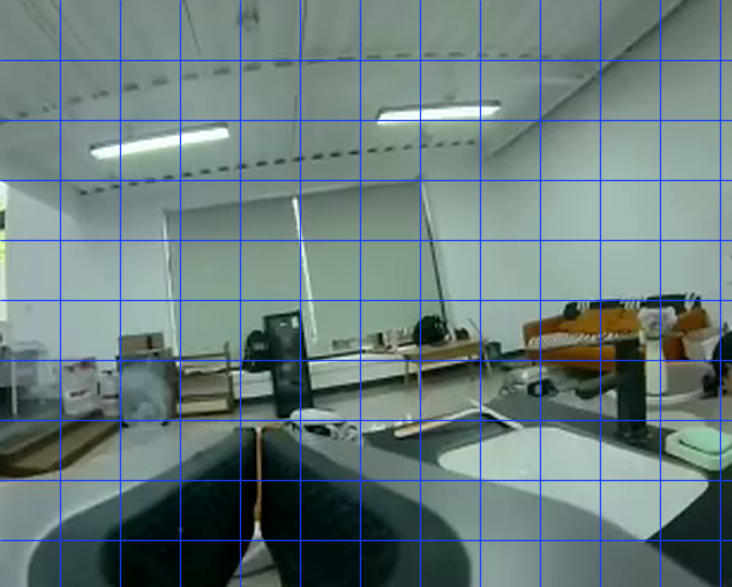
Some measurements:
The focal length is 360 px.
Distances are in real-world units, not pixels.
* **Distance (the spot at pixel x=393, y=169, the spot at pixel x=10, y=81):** 14.4 feet
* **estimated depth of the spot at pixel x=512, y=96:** 12.0 feet
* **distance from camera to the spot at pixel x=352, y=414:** 11.6 feet
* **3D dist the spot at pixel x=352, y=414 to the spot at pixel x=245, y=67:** 10.7 feet
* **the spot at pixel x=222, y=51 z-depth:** 6.6 feet
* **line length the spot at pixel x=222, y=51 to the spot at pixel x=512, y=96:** 10.2 feet
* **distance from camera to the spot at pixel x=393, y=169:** 15.7 feet
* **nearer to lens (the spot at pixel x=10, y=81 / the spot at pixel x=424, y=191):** the spot at pixel x=10, y=81
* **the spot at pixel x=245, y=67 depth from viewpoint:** 7.5 feet
